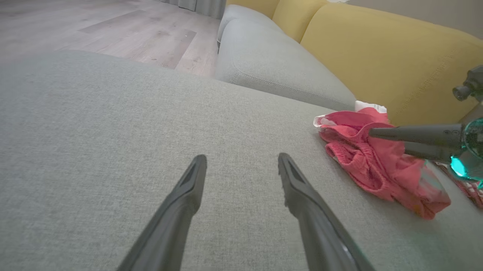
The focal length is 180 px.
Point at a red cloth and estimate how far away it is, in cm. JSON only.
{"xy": [383, 169], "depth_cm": 23.0}
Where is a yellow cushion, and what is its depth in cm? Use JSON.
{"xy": [400, 57], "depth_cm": 65.5}
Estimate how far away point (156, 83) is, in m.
0.304
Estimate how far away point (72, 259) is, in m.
0.117
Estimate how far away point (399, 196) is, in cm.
23.0
